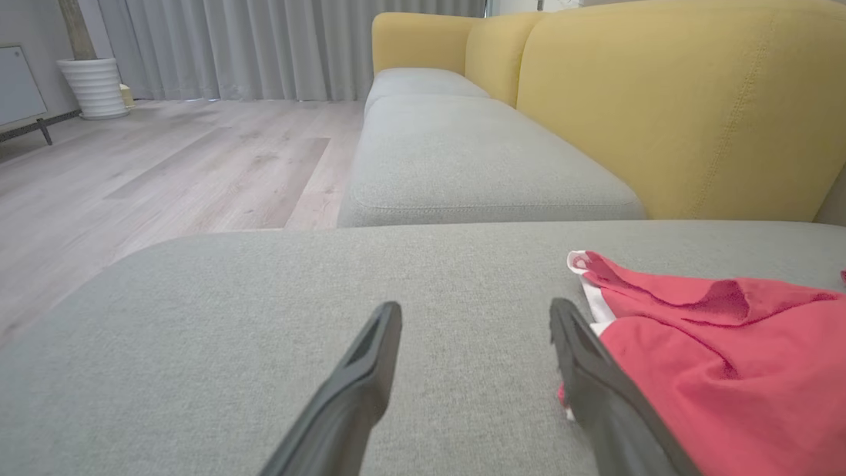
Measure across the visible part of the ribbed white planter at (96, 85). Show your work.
True size ≈ 28.4 cm
Edge pixels: (74, 92), (119, 80)
Apparent size = sqrt((119 - 74)^2 + (92 - 80)^2) = 47 px
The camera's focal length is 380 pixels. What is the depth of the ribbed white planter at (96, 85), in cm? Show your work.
Depth = focal length * true size / apparent size = 380 * 28.4 / 47 = 229.6 cm
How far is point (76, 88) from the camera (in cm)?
233.1
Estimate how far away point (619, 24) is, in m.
0.869
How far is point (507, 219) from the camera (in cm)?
63.9
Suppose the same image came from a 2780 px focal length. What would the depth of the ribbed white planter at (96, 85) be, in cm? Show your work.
Depth = focal length * true size / apparent size = 2780 * 28.4 / 47 = 1679.8 cm
